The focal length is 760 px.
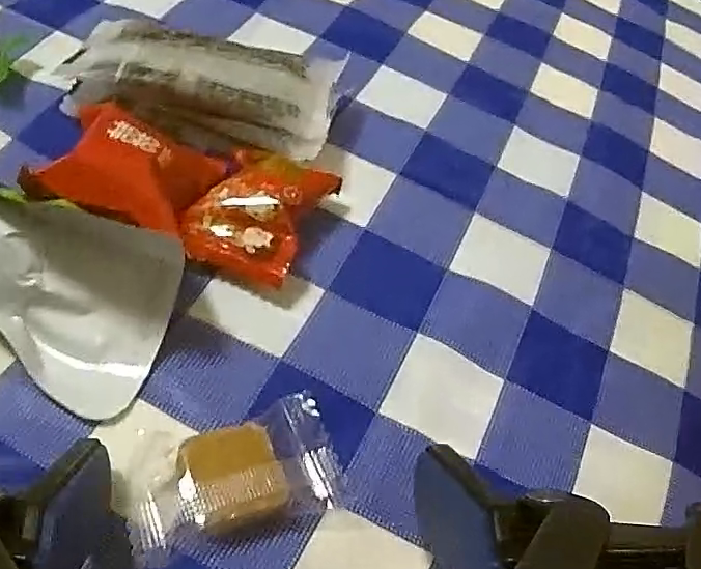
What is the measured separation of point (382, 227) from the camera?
0.230 m

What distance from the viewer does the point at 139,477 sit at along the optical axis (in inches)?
6.45

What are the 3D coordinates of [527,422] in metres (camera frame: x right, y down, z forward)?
(0.047, 0.036, 0.198)

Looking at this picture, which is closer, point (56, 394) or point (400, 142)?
point (56, 394)

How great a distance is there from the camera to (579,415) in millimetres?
203

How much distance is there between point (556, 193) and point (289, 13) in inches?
4.93

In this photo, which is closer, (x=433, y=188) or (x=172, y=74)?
(x=172, y=74)

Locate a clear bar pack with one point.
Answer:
(215,76)

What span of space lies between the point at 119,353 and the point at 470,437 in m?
0.088

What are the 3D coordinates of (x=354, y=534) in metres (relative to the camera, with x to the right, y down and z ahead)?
(0.002, 0.056, 0.168)

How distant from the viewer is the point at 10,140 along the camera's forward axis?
0.220 meters

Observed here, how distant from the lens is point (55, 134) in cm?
22.6

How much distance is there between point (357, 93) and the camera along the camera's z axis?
270mm

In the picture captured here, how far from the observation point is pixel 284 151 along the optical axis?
0.736 ft

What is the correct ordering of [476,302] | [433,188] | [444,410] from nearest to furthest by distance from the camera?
[444,410] < [476,302] < [433,188]

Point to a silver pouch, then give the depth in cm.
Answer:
[49, 283], 17.4 cm

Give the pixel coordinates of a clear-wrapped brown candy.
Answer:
(235, 475)

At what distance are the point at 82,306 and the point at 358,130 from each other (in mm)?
118

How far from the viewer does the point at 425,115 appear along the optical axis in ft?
0.889

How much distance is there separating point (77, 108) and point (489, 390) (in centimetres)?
15.0
